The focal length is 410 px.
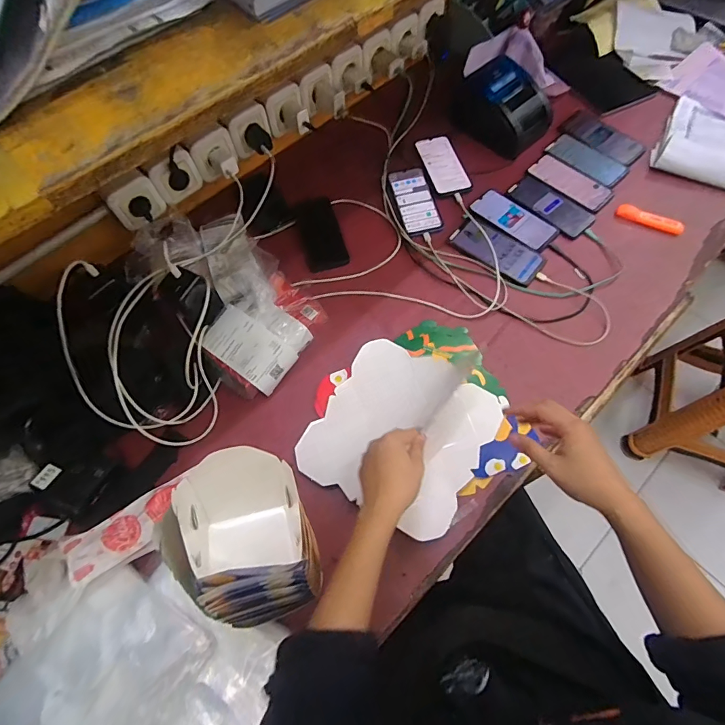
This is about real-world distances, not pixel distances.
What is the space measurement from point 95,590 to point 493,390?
0.619 m

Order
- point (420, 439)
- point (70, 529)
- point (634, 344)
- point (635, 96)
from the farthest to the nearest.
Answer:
point (635, 96) > point (634, 344) > point (70, 529) > point (420, 439)

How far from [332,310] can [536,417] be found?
1.283 feet

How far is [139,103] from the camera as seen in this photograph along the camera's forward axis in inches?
13.02

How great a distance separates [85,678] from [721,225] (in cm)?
124.7

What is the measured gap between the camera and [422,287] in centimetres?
74.7

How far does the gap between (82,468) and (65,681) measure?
0.249m

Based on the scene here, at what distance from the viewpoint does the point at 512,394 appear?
2.188ft

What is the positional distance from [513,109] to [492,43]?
23.3 cm

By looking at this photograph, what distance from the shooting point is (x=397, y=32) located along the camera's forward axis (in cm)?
87.7

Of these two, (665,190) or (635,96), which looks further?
(635,96)

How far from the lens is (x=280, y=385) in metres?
0.681

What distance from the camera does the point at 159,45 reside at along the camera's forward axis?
36.2 centimetres

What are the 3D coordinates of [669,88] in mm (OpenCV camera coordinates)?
(718, -640, 968)

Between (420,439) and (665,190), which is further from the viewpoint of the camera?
(665,190)

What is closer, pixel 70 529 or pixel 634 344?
pixel 70 529

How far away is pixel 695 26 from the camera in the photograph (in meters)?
1.053

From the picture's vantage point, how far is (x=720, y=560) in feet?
4.580

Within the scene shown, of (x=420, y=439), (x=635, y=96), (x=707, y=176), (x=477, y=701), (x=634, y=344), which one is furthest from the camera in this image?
(x=635, y=96)

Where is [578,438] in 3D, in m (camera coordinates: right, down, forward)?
(0.209, 0.074, 0.402)

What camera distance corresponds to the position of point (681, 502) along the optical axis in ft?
4.729

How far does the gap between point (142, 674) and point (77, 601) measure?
12.2cm

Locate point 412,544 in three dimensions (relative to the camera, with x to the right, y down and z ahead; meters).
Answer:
(0.068, 0.250, 0.569)
